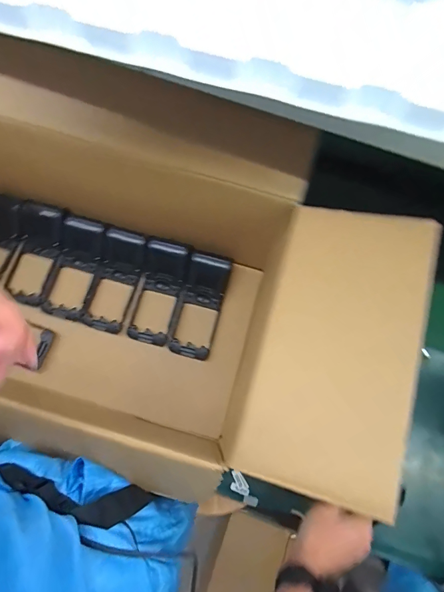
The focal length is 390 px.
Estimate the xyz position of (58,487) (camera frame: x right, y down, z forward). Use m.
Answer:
(-0.176, 0.206, 0.419)

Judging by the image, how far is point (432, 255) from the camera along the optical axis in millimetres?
410

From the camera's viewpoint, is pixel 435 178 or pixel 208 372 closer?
pixel 435 178

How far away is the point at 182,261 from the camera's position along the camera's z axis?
0.662 m

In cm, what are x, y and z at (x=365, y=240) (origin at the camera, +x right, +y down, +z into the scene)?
(15.9, -6.2, 43.0)

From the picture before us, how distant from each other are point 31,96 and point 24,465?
438 mm

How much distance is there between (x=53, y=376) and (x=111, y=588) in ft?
1.449

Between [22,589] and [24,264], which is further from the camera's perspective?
[24,264]

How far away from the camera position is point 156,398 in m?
0.807

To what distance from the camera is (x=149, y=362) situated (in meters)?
0.839

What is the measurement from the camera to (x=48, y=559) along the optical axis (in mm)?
292

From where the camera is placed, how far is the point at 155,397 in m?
0.808

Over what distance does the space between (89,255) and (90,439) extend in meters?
0.320

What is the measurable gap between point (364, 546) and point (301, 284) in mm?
354

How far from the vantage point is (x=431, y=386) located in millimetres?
703

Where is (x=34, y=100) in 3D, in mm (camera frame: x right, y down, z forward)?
(-234, -244, 484)

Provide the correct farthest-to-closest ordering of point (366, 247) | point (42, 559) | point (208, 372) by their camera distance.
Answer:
1. point (208, 372)
2. point (366, 247)
3. point (42, 559)

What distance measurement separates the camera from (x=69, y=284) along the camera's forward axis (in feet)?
2.245

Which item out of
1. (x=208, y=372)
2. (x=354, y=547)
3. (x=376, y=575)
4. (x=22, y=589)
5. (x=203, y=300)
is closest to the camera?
(x=22, y=589)

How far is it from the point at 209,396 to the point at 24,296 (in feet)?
1.315

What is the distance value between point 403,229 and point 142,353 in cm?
59.4

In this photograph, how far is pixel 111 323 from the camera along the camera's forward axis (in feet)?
2.168

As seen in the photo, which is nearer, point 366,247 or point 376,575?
point 366,247
